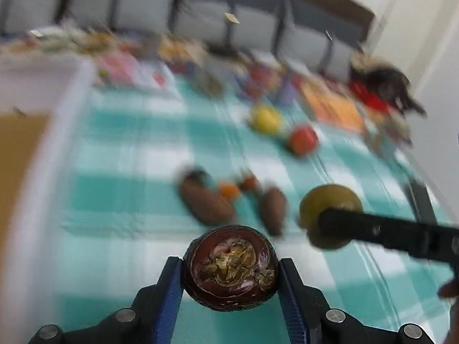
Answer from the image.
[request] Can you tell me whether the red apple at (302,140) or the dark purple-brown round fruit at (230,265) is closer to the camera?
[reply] dark purple-brown round fruit
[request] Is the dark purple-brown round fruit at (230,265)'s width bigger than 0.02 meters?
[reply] Yes
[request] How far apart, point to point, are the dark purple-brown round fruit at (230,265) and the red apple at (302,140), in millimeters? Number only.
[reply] 421
